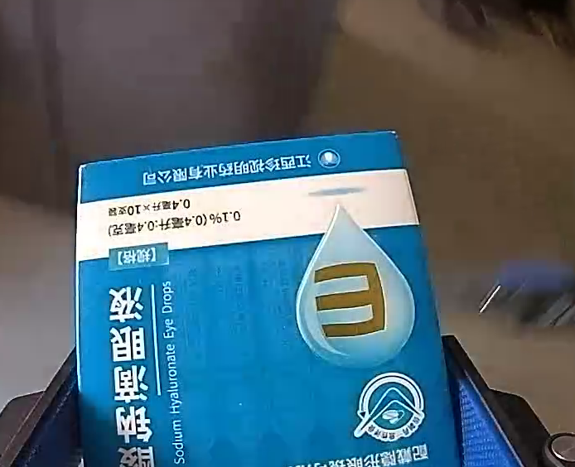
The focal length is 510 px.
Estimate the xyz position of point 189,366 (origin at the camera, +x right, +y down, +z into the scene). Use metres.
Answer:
(-0.020, 0.027, 0.099)

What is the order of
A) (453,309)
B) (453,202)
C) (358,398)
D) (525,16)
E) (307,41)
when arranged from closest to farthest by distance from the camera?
(358,398), (307,41), (453,309), (453,202), (525,16)

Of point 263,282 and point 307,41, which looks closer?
point 263,282

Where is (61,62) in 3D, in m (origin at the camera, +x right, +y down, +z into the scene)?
(-0.318, -0.241, 0.641)

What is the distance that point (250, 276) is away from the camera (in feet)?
0.352

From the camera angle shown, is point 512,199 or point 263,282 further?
point 512,199

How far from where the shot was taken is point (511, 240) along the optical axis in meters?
1.215

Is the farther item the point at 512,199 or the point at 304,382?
the point at 512,199

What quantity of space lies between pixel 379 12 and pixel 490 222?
1081mm

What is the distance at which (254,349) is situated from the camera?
0.101 m

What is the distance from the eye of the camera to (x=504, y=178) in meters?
1.372

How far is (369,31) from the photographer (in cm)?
174.1

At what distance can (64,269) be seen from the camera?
0.900 meters

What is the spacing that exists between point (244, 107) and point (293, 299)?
1.858 ft

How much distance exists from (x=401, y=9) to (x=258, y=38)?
1.632 m

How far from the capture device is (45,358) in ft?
2.581

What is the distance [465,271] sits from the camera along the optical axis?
3.664 feet

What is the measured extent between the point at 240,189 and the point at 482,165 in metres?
1.404

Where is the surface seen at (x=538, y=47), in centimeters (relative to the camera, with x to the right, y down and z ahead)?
(118.1, -85.9, 206.9)

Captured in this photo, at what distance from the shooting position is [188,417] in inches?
3.72

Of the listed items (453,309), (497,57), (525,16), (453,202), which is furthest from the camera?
(525,16)

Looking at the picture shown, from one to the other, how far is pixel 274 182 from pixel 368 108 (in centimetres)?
137.9

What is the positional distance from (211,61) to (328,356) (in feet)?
1.832
